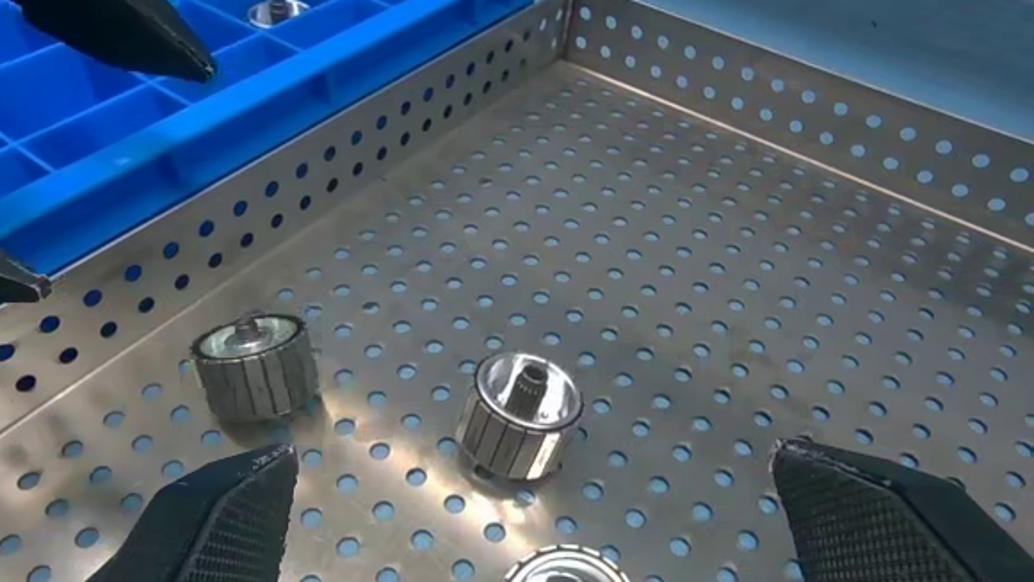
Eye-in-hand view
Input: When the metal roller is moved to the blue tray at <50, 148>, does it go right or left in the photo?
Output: left
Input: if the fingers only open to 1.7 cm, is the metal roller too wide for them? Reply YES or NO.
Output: YES
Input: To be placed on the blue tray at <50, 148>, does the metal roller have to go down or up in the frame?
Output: up
